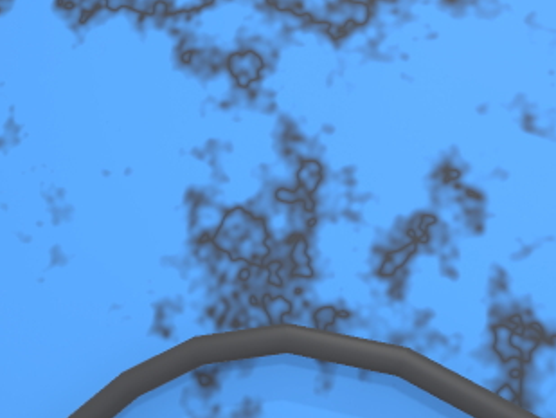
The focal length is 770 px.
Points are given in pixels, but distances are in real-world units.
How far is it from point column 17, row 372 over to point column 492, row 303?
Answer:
I get 9.9 centimetres.
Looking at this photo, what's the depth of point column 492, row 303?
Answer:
Point column 492, row 303 sits about 14.8 centimetres away.
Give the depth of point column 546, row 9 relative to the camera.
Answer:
Roughly 15.7 centimetres from the viewpoint.
